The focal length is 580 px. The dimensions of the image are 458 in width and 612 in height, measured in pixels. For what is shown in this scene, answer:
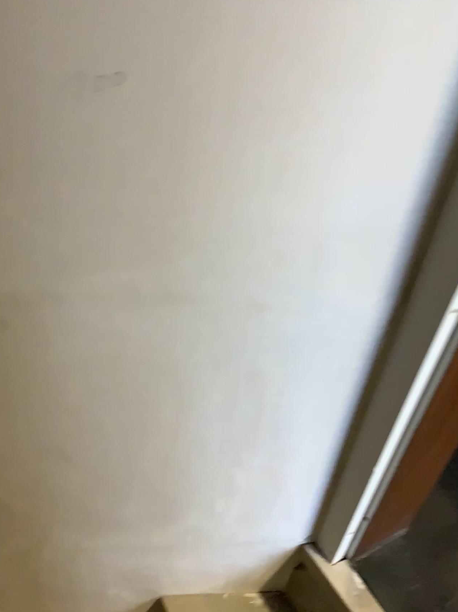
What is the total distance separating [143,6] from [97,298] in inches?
10.5

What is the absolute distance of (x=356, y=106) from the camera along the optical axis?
0.43m

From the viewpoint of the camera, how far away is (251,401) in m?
0.67

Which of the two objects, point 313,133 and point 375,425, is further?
point 375,425

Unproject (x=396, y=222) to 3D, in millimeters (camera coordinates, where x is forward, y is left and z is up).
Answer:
(504, -148, 73)

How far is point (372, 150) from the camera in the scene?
46 centimetres

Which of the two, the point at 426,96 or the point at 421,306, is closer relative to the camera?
the point at 426,96

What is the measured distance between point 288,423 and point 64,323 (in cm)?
29

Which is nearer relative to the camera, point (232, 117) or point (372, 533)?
point (232, 117)

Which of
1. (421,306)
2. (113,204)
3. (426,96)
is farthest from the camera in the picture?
(421,306)

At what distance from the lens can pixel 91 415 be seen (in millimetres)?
664

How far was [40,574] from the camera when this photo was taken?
0.92 metres

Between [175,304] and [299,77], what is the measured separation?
0.24 metres

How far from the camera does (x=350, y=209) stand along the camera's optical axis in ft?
1.62

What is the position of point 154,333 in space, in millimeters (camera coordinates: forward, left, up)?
(587, 76, -28)

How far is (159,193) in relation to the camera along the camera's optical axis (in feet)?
1.56

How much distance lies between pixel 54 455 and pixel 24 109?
1.44 ft

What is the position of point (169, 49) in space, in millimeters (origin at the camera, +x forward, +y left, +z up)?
(396, 41, 177)

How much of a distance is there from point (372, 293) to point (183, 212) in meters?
0.20

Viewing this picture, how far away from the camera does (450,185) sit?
0.48 metres

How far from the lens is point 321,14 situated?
15.2 inches

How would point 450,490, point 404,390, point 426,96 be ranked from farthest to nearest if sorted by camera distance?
point 450,490 > point 404,390 > point 426,96

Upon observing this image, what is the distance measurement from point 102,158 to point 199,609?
831mm
